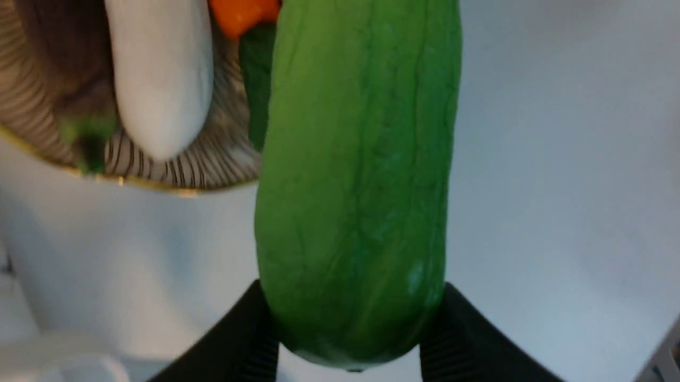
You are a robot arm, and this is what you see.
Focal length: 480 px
quick q: the white radish at [159, 79] farther from cam than the cucumber at [356, 159]?
1. No
2. Yes
2
whats closer to the camera the spot at pixel [16, 339] or the spot at pixel [639, 210]
1. the spot at pixel [16, 339]
2. the spot at pixel [639, 210]
1
Which of the spot at pixel [606, 92] and the spot at pixel [161, 30] is at the greater distance from the camera?
1. the spot at pixel [161, 30]
2. the spot at pixel [606, 92]
2
Which one's nearer, the spot at pixel [380, 40] or the spot at pixel [137, 131]?
1. the spot at pixel [137, 131]
2. the spot at pixel [380, 40]
2
How far is the spot at pixel [619, 355] from where the picture was taken?
1. 50.6cm
2. 32.7cm
2
How far do you reckon the white radish at [159, 79] is from the spot at pixel [16, 339]?
1. 8.1cm
2. 27.1cm
3. 14.8cm
3
